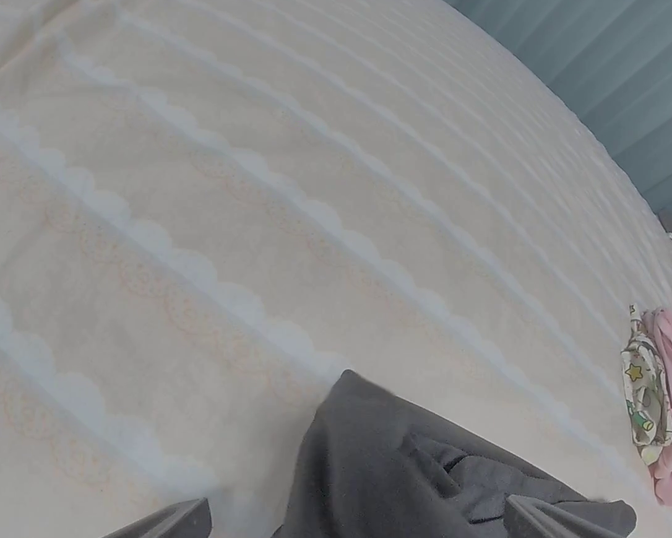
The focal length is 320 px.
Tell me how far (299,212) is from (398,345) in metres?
0.096

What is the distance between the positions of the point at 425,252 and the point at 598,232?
398 mm

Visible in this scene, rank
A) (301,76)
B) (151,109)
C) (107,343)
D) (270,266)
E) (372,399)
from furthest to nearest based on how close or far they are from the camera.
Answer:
(301,76)
(151,109)
(270,266)
(372,399)
(107,343)

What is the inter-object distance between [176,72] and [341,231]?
180 mm

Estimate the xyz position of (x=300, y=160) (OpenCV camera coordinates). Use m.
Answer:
(-0.024, -0.073, 0.216)

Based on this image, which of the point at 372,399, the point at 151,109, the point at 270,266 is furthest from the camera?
the point at 151,109

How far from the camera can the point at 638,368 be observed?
26.7 centimetres

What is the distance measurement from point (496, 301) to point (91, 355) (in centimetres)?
25.0

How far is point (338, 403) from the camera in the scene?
0.136m

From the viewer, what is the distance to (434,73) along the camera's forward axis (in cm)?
41.2

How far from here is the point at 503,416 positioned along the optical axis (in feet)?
0.577

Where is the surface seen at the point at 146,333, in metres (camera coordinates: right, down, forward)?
(-0.083, 0.024, 0.127)

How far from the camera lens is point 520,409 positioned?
0.184 metres

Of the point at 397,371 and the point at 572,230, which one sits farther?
the point at 572,230

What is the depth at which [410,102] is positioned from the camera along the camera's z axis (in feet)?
1.073

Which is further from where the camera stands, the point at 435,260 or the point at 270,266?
the point at 435,260

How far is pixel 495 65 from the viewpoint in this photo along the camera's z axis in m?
0.649

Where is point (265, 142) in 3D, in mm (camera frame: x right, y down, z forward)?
(-46, -85, 213)

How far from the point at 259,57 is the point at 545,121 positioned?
23.72 inches

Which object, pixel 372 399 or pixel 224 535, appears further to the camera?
pixel 372 399

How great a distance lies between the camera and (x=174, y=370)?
12.4 cm

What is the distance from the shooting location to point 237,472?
4.40 inches

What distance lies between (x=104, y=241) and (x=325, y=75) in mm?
244
